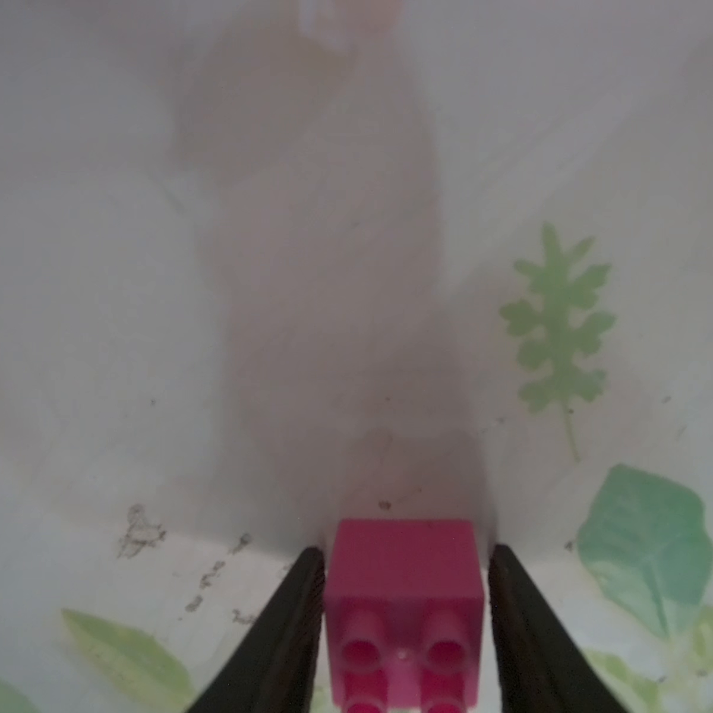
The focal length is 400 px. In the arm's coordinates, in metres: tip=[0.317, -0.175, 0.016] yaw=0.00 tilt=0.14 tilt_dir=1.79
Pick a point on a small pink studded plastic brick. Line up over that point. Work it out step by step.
Small pink studded plastic brick: pixel (404, 574)
Where the gripper would land: (409, 571)
Error right in the image: about -0.001 m
Error up in the image: about 0.010 m
Image right, in the arm's axes = (cos(yaw), sin(yaw)) = (cos(0.00), sin(0.00)) = (1.000, 0.000)
Image up, in the arm's axes = (-sin(yaw), cos(yaw)) = (0.000, 1.000)
Move = error right * image right + error up * image up = -0.001 * (1.000, 0.000) + 0.010 * (0.000, 1.000) = (-0.001, 0.010) m
Target = tip + move = (0.317, -0.175) + (-0.001, 0.010) = (0.316, -0.165) m
Length of the move = sqrt((-0.001)^2 + 0.010^2) = 0.010 m
Already lined up (within 0.02 m)? 0.010 < 0.02, so yes
